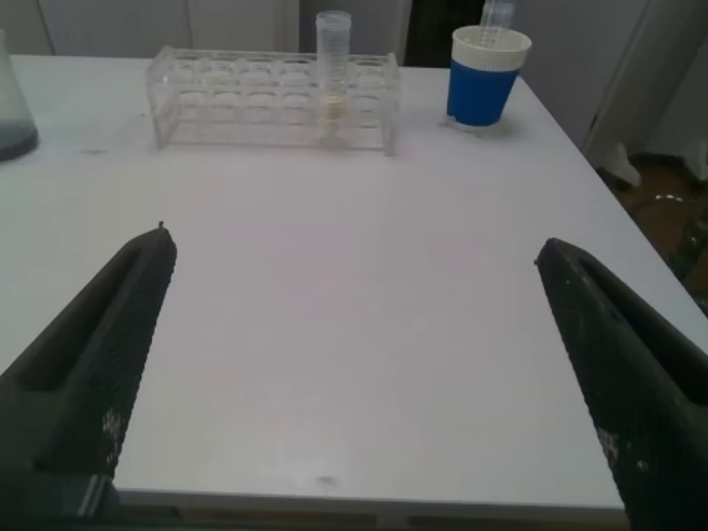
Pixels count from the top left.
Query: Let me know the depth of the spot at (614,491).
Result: 247 mm
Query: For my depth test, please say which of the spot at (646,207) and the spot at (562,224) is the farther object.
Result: the spot at (646,207)
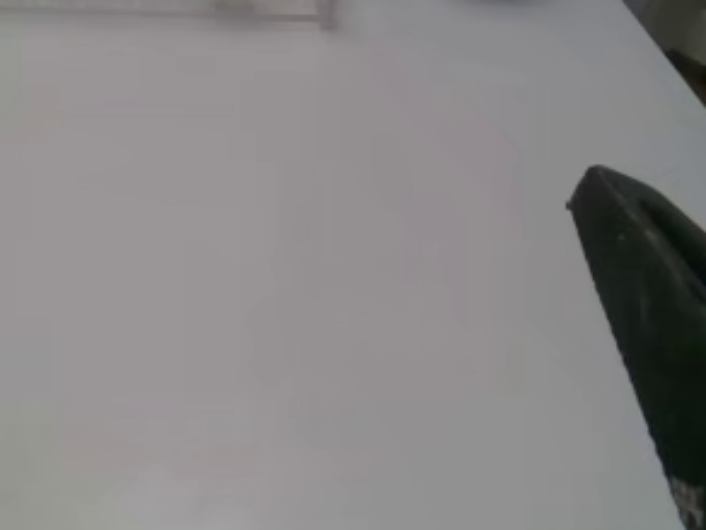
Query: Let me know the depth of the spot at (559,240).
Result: 366 mm
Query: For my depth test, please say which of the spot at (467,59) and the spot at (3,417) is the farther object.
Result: the spot at (467,59)
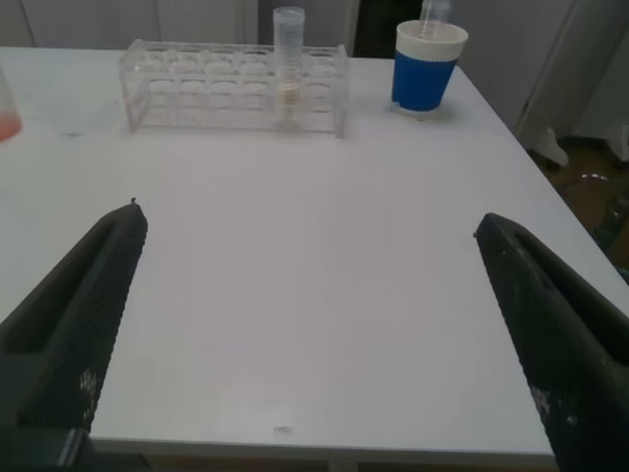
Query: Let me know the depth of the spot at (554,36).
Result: 1462 mm
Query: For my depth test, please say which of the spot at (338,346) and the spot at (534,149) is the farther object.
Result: the spot at (534,149)
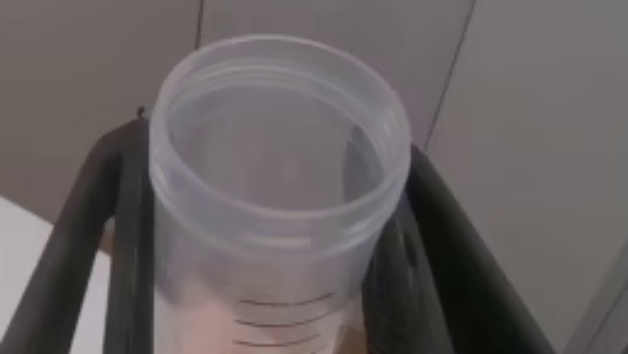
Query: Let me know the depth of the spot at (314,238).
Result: 100 mm
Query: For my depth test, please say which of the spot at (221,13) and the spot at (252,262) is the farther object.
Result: the spot at (221,13)
